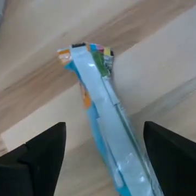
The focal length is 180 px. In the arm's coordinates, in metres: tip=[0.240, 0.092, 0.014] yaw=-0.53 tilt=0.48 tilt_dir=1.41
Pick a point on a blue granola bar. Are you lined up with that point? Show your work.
Blue granola bar: at (104, 125)
Going straight down, the gripper lands at: (109, 128)
Gap right in the picture ≈ -0.003 m
Gap up in the picture ≈ 0.002 m
Picture right, in the arm's axes = (cos(yaw), sin(yaw)) = (cos(-0.53), sin(-0.53)) = (0.863, -0.506)
Picture up, in the arm's axes = (-sin(yaw), cos(yaw)) = (0.506, 0.863)
Move = gap right × picture right + gap up × picture up = -0.003 × (0.863, -0.506) + 0.002 × (0.506, 0.863) = (-0.002, 0.003) m
New position = tip + move = (0.240, 0.092) + (-0.002, 0.003) = (0.238, 0.095) m
Length of the move = √((-0.002)² + 0.003²) = 0.004 m
Lined up (within 0.02 m)? 0.004 < 0.02, so yes
